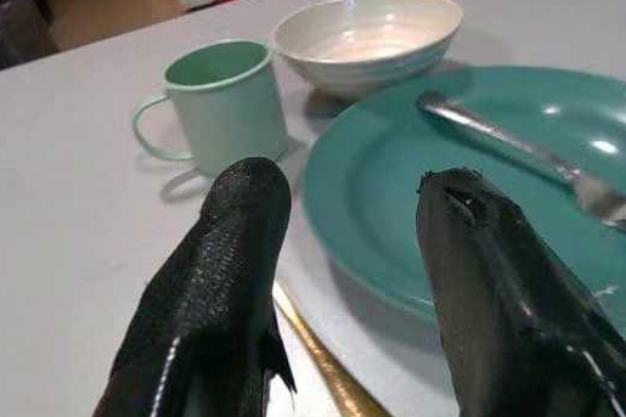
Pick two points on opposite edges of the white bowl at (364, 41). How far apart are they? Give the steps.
Real size ≈ 14.0 cm
Edge pixels: (291, 66), (461, 10)
Size in the image = sqrt((461 - 291)^2 + (66 - 10)^2) = 179 px
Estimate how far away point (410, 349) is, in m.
0.220
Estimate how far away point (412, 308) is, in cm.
20.7
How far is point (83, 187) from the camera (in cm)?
38.2
